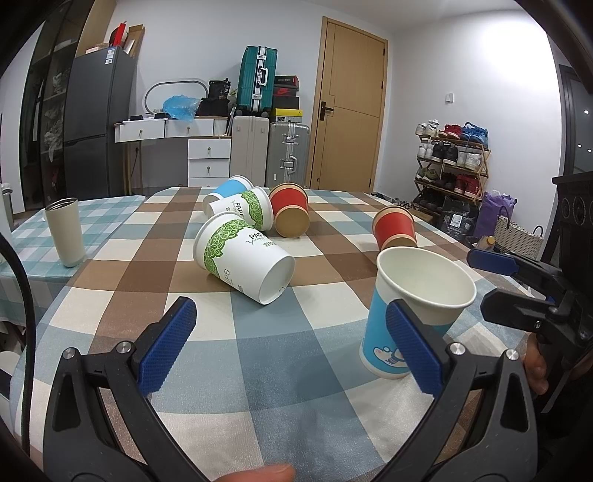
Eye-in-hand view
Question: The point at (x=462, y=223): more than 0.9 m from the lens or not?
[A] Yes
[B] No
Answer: A

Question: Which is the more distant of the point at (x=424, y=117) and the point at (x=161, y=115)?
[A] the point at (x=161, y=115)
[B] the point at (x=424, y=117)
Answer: B

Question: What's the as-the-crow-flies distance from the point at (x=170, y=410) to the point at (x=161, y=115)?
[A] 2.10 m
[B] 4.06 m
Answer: A

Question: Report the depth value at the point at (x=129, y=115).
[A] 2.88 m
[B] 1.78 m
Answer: B

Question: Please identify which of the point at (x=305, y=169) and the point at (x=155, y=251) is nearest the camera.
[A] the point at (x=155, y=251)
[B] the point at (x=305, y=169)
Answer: A

